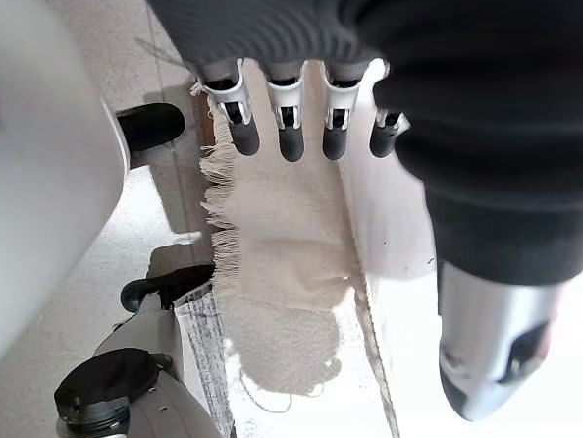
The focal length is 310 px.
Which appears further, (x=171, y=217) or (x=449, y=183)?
(x=171, y=217)

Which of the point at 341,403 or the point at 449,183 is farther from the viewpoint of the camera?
the point at 341,403

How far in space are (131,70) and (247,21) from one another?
68.7 cm

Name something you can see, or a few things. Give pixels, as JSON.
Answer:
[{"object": "fringed cream rug", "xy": [289, 263]}]

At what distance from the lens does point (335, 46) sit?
7.1 centimetres

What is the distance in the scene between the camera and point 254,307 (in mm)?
401

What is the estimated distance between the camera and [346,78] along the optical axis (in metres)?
0.140

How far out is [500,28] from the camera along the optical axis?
0.046 meters

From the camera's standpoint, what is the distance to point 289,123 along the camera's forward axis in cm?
17.8

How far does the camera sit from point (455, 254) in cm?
7.2

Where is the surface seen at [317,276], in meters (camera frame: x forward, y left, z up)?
(0.354, -0.030, -0.067)

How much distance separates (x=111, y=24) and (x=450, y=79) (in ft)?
2.535

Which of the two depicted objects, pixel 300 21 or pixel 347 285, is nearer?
pixel 300 21

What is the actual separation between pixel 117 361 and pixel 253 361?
18.5 cm

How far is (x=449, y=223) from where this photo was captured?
7.0cm

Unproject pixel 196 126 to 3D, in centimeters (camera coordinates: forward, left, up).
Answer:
(63.0, 19.0, 18.6)

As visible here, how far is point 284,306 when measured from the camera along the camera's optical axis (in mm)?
385
